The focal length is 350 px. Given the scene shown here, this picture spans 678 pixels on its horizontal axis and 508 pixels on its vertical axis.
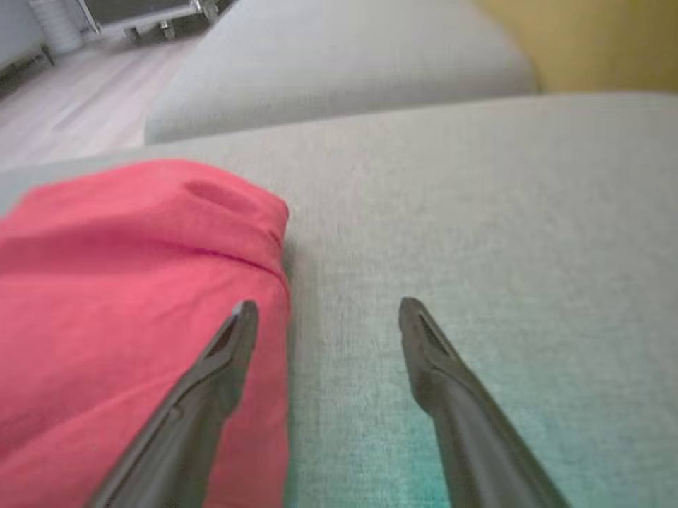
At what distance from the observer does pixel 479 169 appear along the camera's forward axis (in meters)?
0.22

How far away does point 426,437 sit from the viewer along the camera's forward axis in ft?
0.37

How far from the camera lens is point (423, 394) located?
84 mm

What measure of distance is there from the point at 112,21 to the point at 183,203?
2.82 m

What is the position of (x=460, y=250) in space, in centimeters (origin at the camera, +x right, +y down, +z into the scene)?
(5.8, -0.2, 17.2)

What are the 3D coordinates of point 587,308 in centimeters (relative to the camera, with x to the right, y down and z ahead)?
(10.2, 2.3, 14.4)

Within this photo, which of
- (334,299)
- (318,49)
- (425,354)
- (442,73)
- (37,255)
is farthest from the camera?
(318,49)

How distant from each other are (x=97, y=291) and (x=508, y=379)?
0.480ft

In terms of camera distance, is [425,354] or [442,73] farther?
[442,73]

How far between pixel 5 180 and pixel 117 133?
1.24m

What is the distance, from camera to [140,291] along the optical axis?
11.1cm

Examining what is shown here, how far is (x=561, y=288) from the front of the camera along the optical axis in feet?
0.50

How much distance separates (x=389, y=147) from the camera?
25.1 centimetres

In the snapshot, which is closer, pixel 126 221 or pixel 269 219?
pixel 126 221

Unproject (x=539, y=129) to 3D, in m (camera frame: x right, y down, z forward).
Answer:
(0.140, -0.087, 0.254)

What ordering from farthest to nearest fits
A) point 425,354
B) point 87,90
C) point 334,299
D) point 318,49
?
point 87,90 > point 318,49 > point 334,299 > point 425,354

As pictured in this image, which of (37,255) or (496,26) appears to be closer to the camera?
(37,255)

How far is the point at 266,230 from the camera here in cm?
14.2

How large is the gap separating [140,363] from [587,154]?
0.27 m

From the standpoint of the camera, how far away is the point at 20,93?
2010 mm

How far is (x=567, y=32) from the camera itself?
0.44 meters

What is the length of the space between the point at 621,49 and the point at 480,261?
40.0 cm

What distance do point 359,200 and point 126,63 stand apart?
249.9cm
